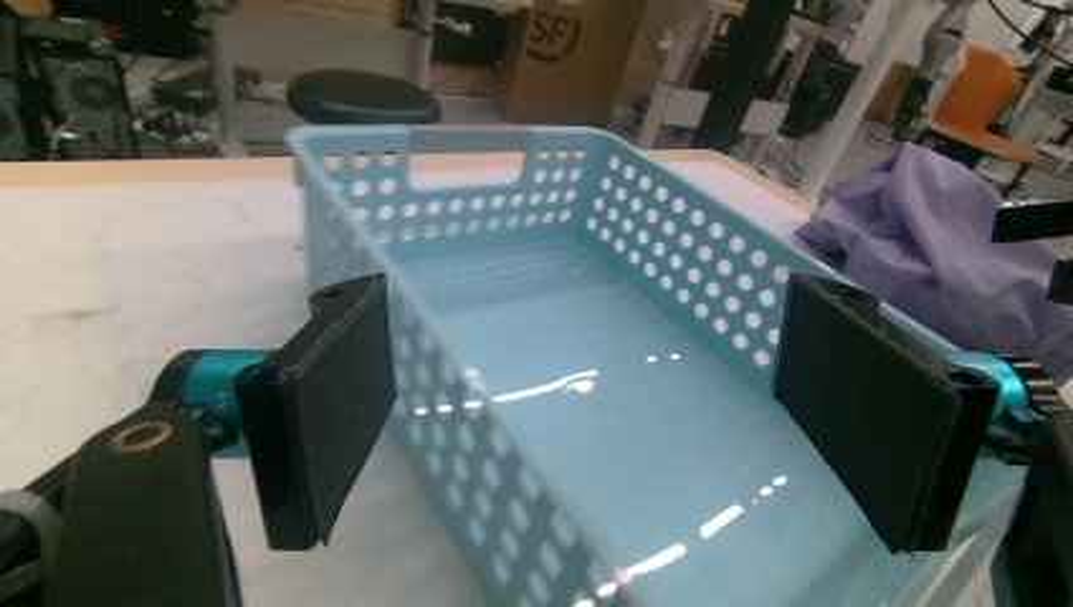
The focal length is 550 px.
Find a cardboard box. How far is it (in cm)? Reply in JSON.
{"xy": [570, 34], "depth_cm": 241.0}
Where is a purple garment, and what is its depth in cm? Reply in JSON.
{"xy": [904, 221], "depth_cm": 42.4}
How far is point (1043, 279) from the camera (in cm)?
38.6
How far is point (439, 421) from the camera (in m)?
0.186
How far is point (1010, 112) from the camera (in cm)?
330.9
